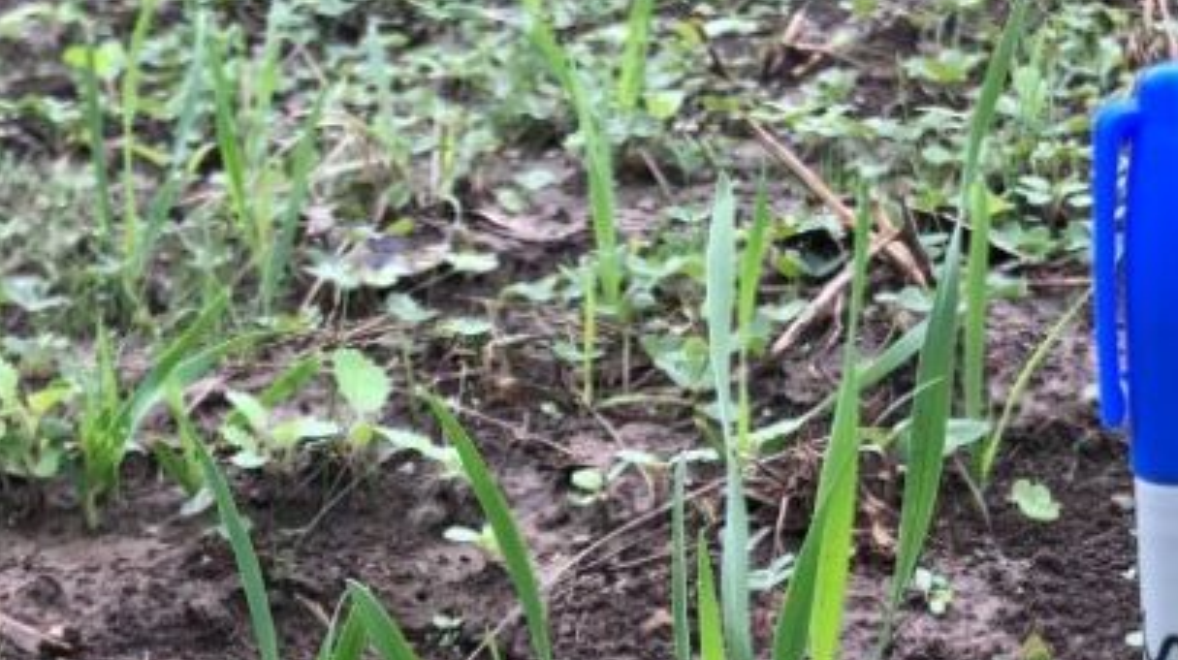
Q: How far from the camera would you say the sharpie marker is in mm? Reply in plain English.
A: I'd say 480 mm.
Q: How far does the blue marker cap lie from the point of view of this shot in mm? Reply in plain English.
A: I'd estimate 462 mm.
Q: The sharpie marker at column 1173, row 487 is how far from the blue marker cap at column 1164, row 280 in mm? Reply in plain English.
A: Straight line: 32 mm.
